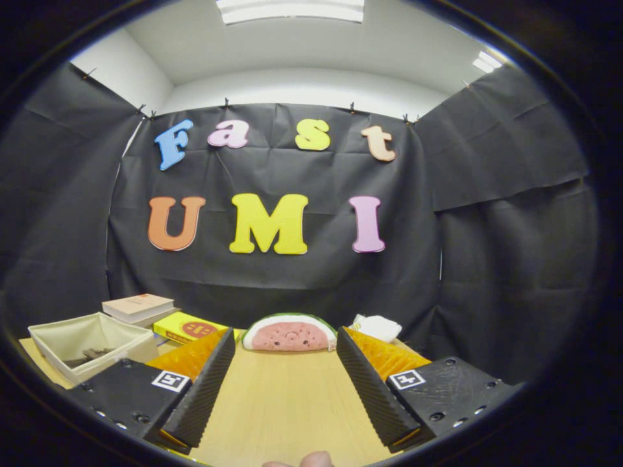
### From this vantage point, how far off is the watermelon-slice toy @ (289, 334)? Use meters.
Roughly 0.561 m.

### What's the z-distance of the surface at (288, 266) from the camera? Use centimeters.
91.3 cm.

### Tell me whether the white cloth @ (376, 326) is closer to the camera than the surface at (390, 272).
yep

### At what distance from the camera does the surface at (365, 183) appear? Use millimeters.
Approximately 1027 mm.

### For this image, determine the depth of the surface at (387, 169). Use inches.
Its depth is about 40.9 in.

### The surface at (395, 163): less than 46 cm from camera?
nope

